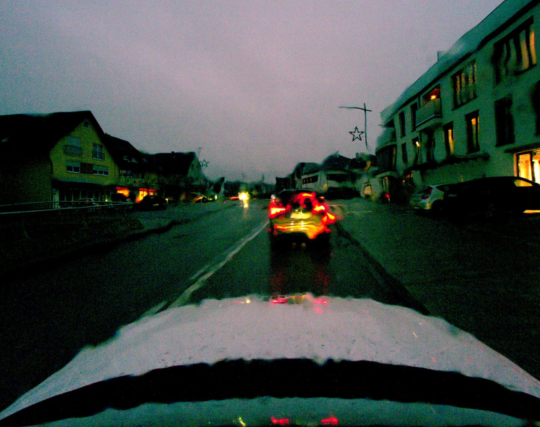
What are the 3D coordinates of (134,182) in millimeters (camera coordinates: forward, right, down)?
(28612, -13743, -3204)

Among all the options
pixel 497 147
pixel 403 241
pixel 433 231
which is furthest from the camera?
pixel 497 147

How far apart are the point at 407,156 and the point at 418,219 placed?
53.4 ft

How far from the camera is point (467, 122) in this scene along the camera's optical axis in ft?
54.8

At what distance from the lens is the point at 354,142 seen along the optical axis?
2229 centimetres

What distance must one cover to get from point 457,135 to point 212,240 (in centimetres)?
1780

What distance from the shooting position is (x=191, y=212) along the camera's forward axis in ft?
68.5

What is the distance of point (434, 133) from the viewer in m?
20.6

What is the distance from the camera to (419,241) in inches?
297

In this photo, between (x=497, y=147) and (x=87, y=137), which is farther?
(x=87, y=137)

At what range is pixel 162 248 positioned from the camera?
8139 millimetres

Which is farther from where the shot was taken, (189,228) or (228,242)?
(189,228)

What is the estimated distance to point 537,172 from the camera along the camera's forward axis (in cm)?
1295

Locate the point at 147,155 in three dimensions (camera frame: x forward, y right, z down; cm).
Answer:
(2876, -1263, -599)

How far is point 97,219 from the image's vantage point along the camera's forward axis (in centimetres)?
952

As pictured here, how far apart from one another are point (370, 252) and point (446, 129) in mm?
17559

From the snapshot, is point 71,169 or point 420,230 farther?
point 71,169

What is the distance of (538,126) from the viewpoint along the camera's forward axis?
1181 centimetres

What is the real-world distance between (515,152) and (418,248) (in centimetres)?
1149

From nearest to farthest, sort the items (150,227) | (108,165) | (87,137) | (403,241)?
(403,241) → (150,227) → (87,137) → (108,165)

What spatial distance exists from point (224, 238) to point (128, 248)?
290cm

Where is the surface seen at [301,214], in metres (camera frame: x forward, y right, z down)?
(7.75, 0.88, 0.01)

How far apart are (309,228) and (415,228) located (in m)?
4.37
